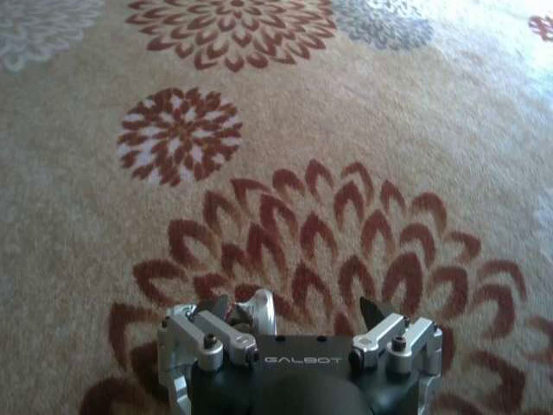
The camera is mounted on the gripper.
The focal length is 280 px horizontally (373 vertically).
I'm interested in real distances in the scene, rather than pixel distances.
Prompt: Distance between the point at column 508, row 349 and the point at column 183, row 82 please
Response: 61.0 cm.

Prompt: Distance between the point at column 403, row 166 and the point at column 47, row 316 please
Response: 52.2 cm.

Prompt: Distance between the point at column 121, row 208 and the point at column 28, row 316 please
Response: 13.4 cm.

Prompt: Has the point at column 183, row 82 got more than 80 cm of space between it and the camera? Write 1 for yes and 0 for no.
Response: 0

Prompt: What depth does the camera see the point at column 121, row 208 at?
Response: 39.0 cm.

